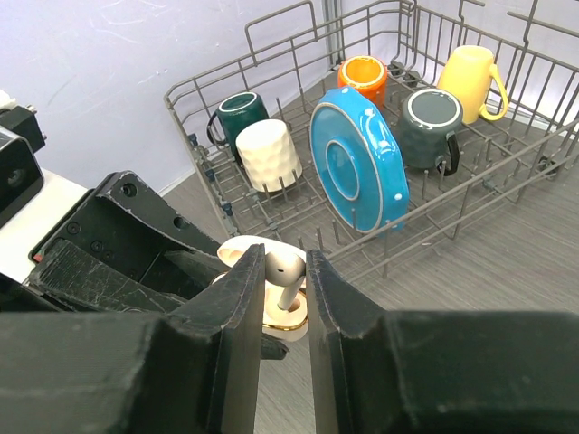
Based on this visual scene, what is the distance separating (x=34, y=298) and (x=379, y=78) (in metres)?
0.563

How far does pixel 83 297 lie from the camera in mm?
158

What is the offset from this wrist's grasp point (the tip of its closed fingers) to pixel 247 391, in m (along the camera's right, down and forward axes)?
(-0.010, 0.035, -0.043)

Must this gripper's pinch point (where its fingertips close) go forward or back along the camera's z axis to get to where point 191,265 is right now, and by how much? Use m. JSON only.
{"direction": "forward", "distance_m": 0.060}

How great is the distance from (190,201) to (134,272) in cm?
46.6

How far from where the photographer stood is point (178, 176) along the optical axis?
757 millimetres

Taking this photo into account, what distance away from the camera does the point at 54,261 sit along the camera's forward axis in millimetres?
157

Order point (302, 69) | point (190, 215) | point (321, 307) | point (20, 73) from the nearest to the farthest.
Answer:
1. point (321, 307)
2. point (20, 73)
3. point (190, 215)
4. point (302, 69)

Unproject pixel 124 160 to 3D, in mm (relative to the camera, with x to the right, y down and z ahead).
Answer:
(-312, -105, 660)

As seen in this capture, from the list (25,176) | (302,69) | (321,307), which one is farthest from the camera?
(302,69)

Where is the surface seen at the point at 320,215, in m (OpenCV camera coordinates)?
(0.048, -0.002, 0.567)

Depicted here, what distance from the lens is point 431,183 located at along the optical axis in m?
0.563

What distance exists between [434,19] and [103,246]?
2.220ft

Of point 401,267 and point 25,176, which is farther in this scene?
point 401,267

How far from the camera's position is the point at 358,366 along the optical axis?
0.168 feet

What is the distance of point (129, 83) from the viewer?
0.598 m

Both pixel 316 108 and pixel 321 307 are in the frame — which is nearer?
pixel 321 307

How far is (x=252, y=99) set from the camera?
0.599m

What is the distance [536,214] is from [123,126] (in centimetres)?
68.4

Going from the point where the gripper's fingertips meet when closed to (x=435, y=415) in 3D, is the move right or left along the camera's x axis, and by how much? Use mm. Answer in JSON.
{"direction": "right", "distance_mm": 16}

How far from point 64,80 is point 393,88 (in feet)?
1.924

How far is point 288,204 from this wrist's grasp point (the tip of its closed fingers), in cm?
44.0

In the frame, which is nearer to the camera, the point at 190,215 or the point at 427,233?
the point at 427,233

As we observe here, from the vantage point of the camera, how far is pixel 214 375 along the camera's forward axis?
6.2 cm

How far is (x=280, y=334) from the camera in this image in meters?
0.171

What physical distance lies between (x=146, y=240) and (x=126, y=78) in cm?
49.4

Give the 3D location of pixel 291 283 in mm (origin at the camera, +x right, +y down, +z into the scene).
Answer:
(0, 28, 150)
